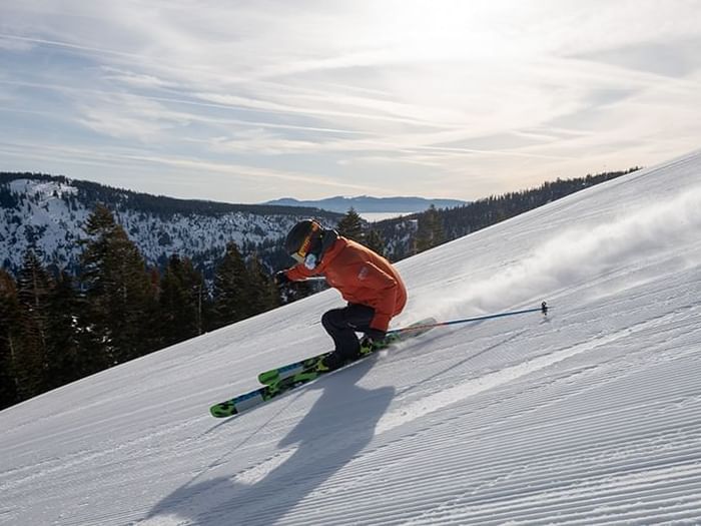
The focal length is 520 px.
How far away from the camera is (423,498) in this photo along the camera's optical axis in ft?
8.77

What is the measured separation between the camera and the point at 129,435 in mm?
5781

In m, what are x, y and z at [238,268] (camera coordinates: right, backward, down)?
(-6.97, -32.75, 0.31)

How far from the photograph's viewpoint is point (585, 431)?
9.07ft

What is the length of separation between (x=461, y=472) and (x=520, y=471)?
34cm

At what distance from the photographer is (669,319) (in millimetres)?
4184

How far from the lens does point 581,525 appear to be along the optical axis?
6.50ft

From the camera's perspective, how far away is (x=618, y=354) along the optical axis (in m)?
3.78

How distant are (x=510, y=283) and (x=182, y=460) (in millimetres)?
4962

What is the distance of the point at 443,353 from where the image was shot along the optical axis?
536cm

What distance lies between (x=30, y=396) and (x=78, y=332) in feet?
13.4

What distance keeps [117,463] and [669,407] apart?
4581mm

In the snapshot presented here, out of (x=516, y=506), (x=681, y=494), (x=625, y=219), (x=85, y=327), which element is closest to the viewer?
(x=681, y=494)

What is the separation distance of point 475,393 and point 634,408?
130 centimetres

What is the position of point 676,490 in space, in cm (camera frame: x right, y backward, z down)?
(123, -197, 85)

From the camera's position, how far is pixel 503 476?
2596 mm

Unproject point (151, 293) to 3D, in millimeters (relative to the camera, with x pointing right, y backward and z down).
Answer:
(-11881, -31375, 1796)

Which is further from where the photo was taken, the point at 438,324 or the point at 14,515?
the point at 438,324

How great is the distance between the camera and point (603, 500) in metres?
2.08

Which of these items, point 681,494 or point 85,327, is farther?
point 85,327

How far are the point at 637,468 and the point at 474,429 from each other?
119 cm

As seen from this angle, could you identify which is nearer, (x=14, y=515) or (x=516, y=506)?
(x=516, y=506)

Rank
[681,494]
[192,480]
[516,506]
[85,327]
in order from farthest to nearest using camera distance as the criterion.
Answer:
1. [85,327]
2. [192,480]
3. [516,506]
4. [681,494]
